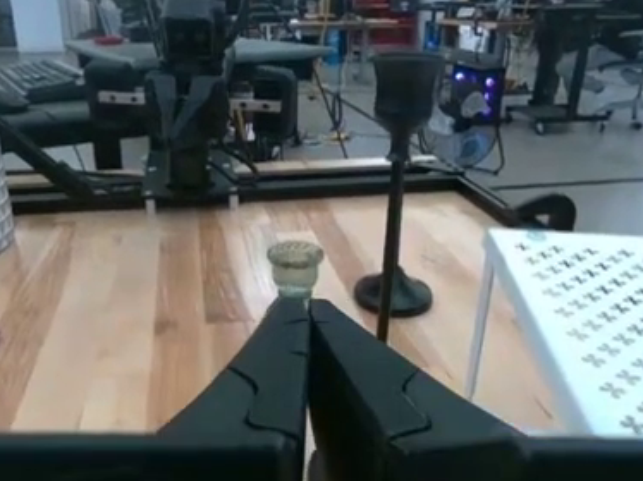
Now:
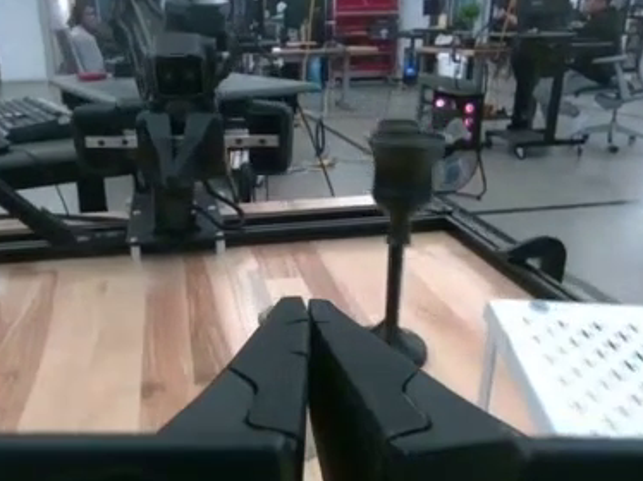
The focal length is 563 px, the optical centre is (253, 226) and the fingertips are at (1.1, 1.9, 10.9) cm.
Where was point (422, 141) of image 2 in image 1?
[424, 58]
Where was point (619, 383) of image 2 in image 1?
[613, 306]
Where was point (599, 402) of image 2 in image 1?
[597, 329]
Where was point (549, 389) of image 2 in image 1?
[546, 311]
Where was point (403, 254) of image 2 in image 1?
[402, 185]
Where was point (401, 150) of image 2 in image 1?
[401, 64]
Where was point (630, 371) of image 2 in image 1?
[625, 294]
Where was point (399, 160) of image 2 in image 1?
[399, 75]
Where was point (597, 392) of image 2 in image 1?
[591, 315]
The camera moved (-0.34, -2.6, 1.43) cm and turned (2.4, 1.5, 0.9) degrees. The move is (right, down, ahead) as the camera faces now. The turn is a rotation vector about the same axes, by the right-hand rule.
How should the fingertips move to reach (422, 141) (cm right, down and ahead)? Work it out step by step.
In image 1: (424, 58)
Lens distortion: small
With the camera's turn undone = (424, 58) rotated by (-2.4, -1.5, -0.9) degrees = (404, 82)
Disparity in y = 82 - 141 = -59 px
Pixels from centre = 82 - 226 = -144 px
Depth = (focal length × move down - pixels from centre × move ahead) / disparity = (563 × (-2.6) - (-144) × 1.43) / (-59) = (-1463.8 - (-205.92)) / (-59) = -1257.88 / (-59) = 21.3 cm
Right of the camera = (x - centre x) × depth / focal length = (422 - 253) × 21.3 / 563 = 6.4 cm
Down from the camera = (y - centre y) × depth / focal length = (141 - 226) × 21.3 / 563 = -3.2 cm
Offset = (right, down, depth) - fingertips = (6.4, -3.2, 21.3) - (1.1, 1.9, 10.9) = (5.3, -5.1, 10.4) cm
Would the fingertips close on that exact spot? no
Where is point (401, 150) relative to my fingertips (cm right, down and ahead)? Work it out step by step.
In image 1: (401, 64)
Lens distortion: small
With the camera's turn undone = (401, 64) rotated by (-2.4, -1.5, -0.9) degrees = (381, 88)
Disparity in y = 88 - 150 = -62 px
Pixels from centre = 88 - 226 = -138 px
Depth = (focal length × move down - pixels from centre × move ahead) / disparity = (563 × (-2.6) - (-138) × 1.43) / (-62) = (-1463.8 - (-197.34)) / (-62) = -1266.46 / (-62) = 20.4 cm
Right of the camera = (x - centre x) × depth / focal length = (401 - 253) × 20.4 / 563 = 5.4 cm
Down from the camera = (y - centre y) × depth / focal length = (150 - 226) × 20.4 / 563 = -2.8 cm
Offset = (right, down, depth) - fingertips = (5.4, -2.8, 20.4) - (1.1, 1.9, 10.9) = (4.3, -4.7, 9.5) cm
Would the fingertips close on that exact spot? no
